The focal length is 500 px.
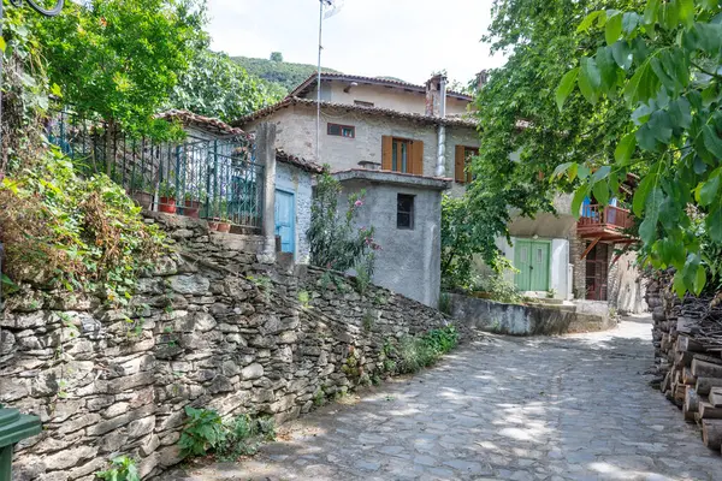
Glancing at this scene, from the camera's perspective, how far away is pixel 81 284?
10.7ft

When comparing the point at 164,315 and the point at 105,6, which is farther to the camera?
the point at 105,6

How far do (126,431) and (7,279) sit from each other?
56.7 inches

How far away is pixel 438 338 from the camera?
10789mm

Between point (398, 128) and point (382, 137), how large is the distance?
2.46 feet

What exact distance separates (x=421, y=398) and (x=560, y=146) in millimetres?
5654

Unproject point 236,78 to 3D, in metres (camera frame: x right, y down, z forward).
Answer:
(-4.53, -5.88, 18.17)

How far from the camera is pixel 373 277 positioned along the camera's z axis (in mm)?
12453

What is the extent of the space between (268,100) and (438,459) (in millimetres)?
17519

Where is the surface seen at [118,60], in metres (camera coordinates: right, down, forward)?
(-2.50, -1.85, 5.14)

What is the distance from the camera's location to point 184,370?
13.9 ft

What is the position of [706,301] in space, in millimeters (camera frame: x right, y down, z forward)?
(4223, 742, 6102)

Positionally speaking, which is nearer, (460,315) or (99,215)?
(99,215)

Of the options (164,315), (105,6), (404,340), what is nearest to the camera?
(164,315)

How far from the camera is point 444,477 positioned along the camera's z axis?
13.8 feet

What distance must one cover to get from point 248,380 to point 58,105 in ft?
10.5

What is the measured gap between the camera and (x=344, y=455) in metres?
4.67

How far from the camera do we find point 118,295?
358cm

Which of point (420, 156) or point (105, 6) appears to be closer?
point (105, 6)

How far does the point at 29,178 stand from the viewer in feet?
10.6

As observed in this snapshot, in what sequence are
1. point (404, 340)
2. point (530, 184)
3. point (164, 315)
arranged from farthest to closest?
point (530, 184) → point (404, 340) → point (164, 315)

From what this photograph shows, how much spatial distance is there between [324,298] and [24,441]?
5068mm

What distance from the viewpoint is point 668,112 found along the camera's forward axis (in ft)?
4.77
